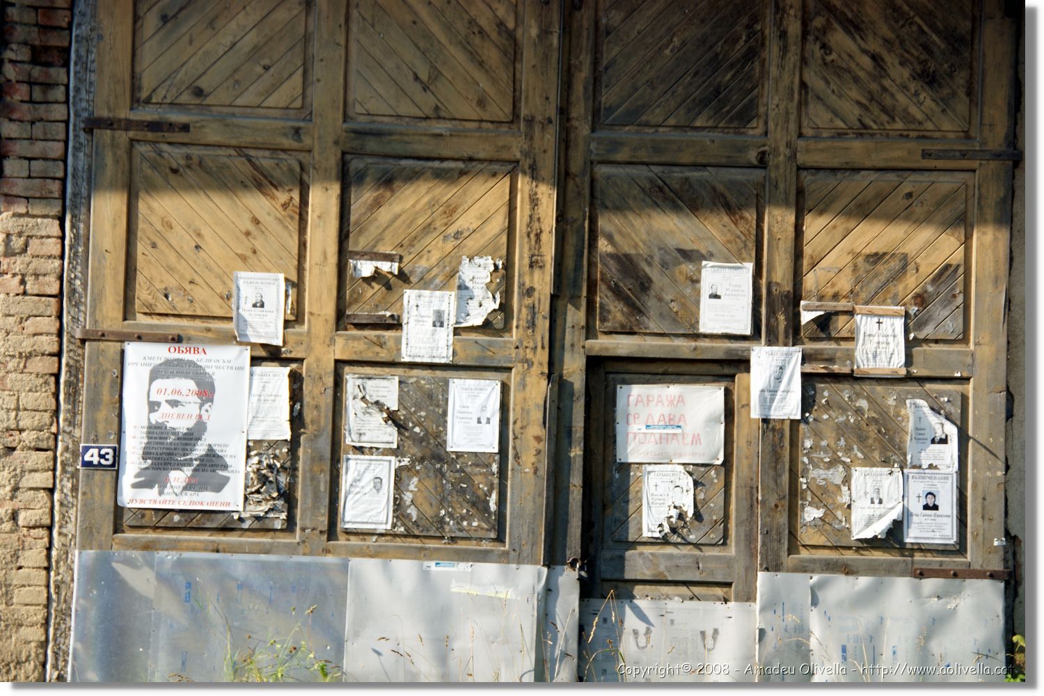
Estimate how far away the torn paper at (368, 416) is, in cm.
1434.0
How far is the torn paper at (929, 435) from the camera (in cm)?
1438.1
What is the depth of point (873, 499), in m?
14.35
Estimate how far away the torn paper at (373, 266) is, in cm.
1438.9
